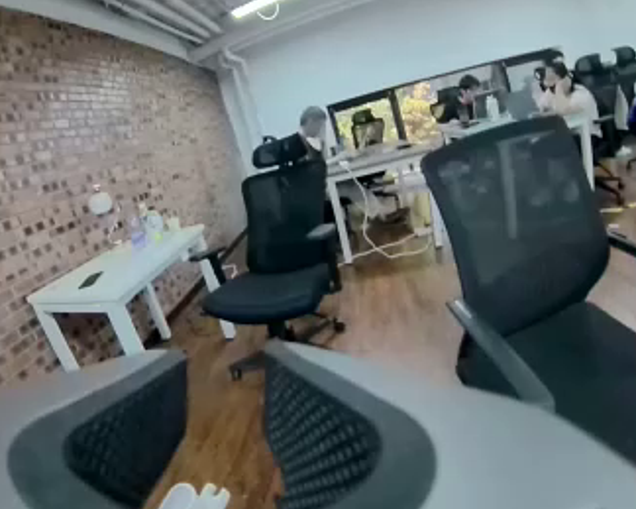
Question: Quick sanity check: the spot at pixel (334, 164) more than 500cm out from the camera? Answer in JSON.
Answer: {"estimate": false}

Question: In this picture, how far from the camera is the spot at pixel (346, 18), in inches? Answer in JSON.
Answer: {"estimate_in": 127.1}

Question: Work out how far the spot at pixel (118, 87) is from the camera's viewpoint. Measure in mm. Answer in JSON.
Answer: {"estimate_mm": 1657}

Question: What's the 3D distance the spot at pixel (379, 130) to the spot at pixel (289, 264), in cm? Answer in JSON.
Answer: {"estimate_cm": 248.6}

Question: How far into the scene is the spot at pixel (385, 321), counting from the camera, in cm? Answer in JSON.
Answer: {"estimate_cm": 173.2}

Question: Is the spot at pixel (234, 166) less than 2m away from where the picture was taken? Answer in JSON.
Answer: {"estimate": false}

